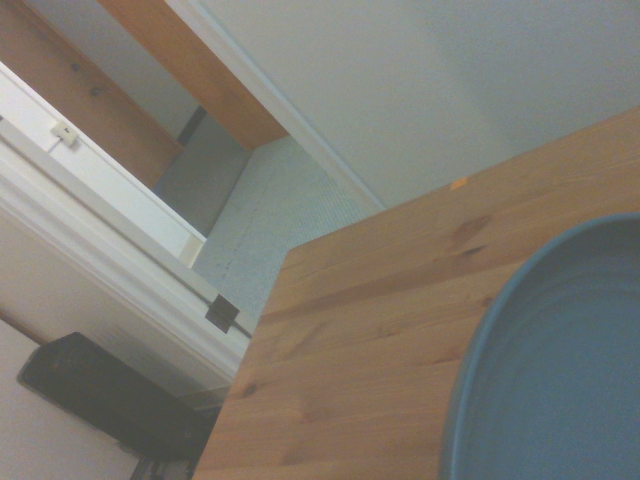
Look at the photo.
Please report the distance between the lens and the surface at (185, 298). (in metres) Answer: I'd estimate 1.934m.
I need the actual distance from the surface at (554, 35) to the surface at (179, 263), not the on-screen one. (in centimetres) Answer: Best guess: 136.7cm.
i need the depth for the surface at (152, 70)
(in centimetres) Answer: It's about 519.7cm away.
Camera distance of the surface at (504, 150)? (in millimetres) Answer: I'd estimate 1060mm.
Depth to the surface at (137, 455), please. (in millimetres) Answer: Depth: 2254mm.
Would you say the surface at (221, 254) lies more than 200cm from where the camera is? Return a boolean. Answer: true
